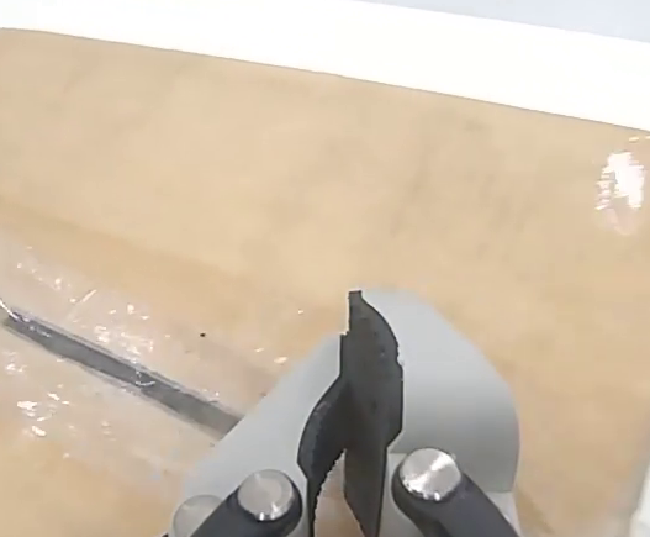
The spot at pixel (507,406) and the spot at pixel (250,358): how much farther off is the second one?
0.051 metres
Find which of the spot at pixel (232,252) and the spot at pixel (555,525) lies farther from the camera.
The spot at pixel (232,252)
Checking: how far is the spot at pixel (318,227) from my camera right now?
0.167 metres
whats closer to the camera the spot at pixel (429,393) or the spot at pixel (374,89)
The spot at pixel (429,393)
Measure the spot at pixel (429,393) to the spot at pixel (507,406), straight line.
0.013 metres
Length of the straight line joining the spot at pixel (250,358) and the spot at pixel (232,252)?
0.036 metres
